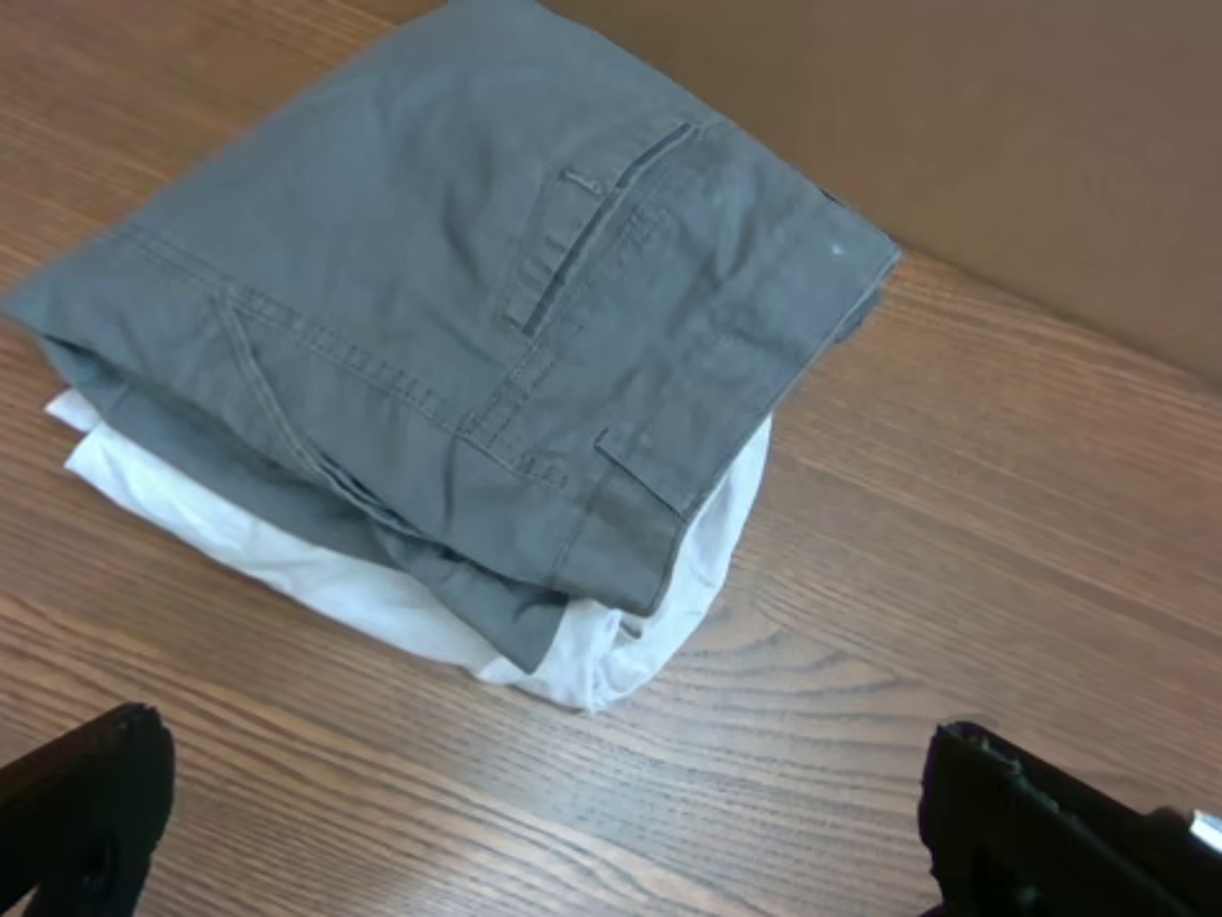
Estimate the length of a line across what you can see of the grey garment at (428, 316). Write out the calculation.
Real span ≈ 26.1 cm
Edges: (279, 525), (620, 48)
Span in the image = sqrt((620 - 279)^2 + (525 - 48)^2) = 586 px
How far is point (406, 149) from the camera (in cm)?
33.7
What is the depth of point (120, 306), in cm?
29.5
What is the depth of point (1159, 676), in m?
0.438
